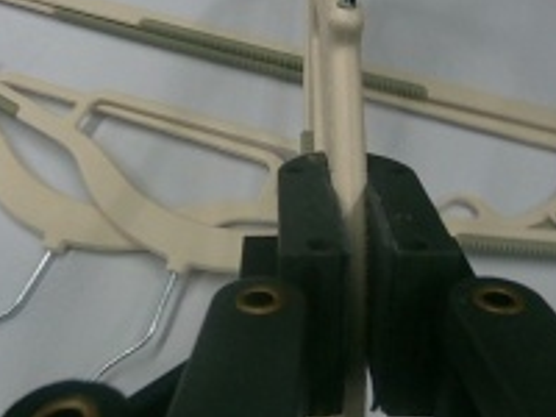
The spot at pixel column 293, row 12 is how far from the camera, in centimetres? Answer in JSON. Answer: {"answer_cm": 32.7}
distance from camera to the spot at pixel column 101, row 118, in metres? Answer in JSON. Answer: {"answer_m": 0.290}
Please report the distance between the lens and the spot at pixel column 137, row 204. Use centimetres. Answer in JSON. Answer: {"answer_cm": 25.9}
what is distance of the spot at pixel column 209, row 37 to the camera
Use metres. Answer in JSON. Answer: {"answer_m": 0.311}
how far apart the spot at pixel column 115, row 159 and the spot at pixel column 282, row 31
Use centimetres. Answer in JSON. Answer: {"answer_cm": 11.4}
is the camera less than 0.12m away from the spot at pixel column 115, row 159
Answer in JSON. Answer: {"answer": false}
